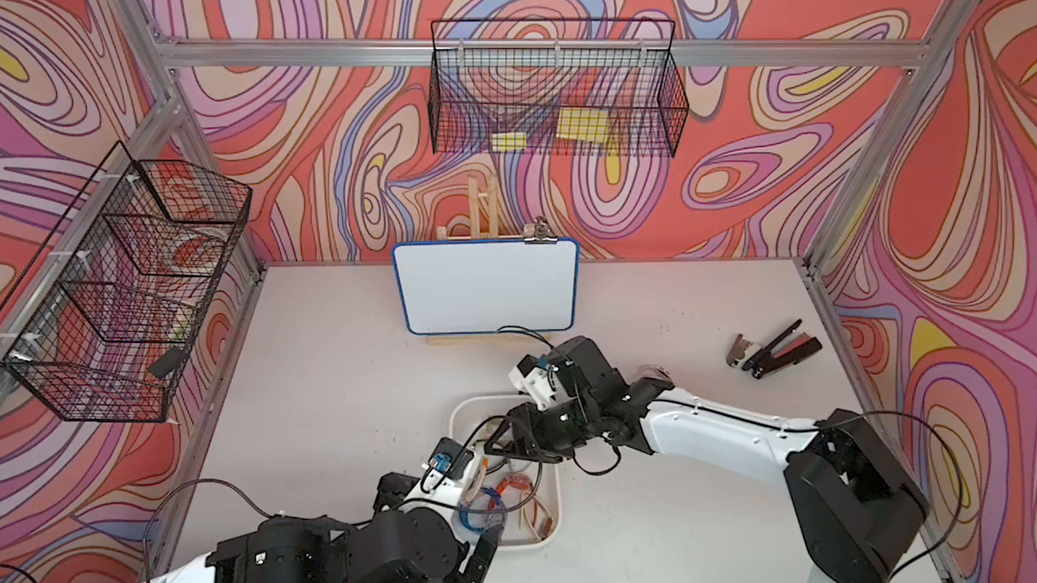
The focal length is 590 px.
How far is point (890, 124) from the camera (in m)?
0.99
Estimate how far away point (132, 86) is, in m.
0.88
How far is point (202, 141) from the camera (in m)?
1.02
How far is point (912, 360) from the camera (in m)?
0.98
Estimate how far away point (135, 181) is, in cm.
82.7
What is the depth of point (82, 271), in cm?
72.6
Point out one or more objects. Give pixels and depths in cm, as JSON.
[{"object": "yellow sticky note", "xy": [590, 124], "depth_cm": 91.3}, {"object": "black binder clip", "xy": [540, 235], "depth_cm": 91.7}, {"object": "black red pliers", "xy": [760, 359], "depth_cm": 103.4}, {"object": "white board blue rim", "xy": [444, 287], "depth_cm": 98.8}]
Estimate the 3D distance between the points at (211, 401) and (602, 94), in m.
0.88
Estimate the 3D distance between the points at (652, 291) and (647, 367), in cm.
20.0
